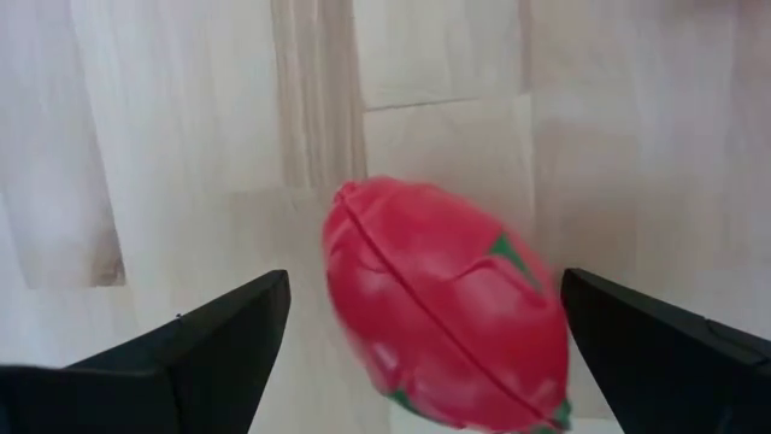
Q: whats the distance gripper tips -> the red toy tomato at pixel <446, 300>
A) 0.07 metres
B) 0.04 metres
A: B
